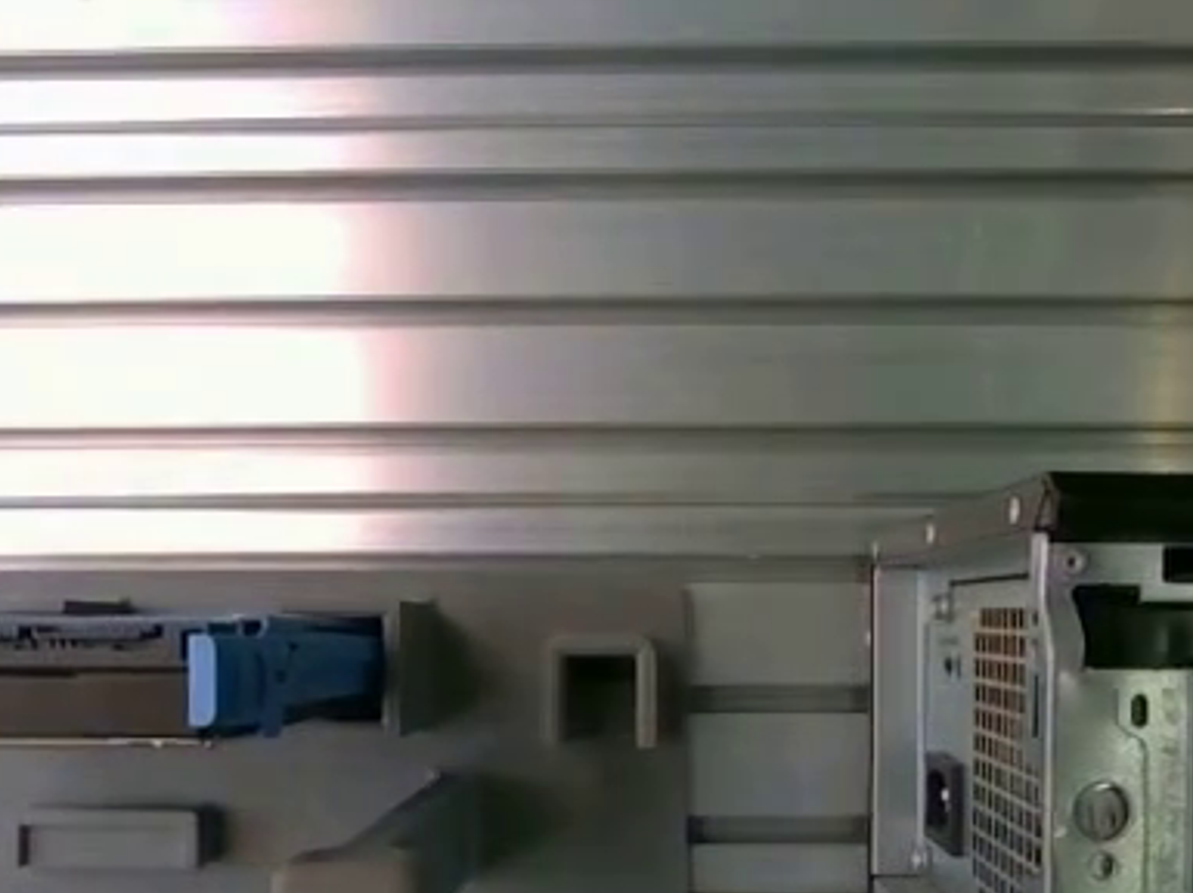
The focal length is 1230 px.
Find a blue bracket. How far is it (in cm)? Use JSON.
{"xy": [268, 674], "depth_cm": 23.7}
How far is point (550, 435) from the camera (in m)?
0.378
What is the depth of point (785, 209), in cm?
37.8
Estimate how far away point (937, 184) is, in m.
0.377
